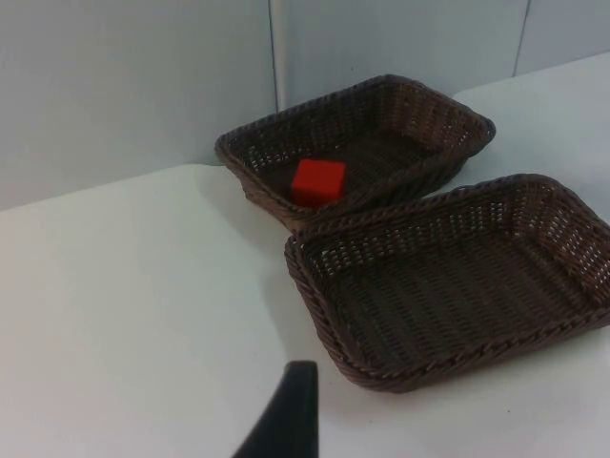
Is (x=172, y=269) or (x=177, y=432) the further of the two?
(x=172, y=269)

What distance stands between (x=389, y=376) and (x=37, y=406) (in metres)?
0.292

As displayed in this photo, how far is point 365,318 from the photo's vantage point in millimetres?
531

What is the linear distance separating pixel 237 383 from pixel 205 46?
1.289ft

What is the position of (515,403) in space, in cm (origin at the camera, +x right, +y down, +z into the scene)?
(16.7, 13.2, 47.8)

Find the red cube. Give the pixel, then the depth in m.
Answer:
(316,182), 0.604 m

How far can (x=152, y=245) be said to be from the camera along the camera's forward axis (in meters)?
0.641

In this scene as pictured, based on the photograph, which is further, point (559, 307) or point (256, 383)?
point (559, 307)

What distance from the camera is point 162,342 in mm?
538

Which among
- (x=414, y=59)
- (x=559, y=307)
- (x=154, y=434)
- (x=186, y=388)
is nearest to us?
(x=154, y=434)

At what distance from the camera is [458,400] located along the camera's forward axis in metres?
0.482

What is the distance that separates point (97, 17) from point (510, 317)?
50.5cm

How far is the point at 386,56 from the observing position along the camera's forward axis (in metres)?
0.796

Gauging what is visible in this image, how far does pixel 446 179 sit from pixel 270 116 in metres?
0.223

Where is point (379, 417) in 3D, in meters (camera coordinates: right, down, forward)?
(0.057, 0.142, 0.472)

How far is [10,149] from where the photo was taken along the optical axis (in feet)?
2.136

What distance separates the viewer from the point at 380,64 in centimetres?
80.0

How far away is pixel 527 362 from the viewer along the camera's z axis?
51.0 cm
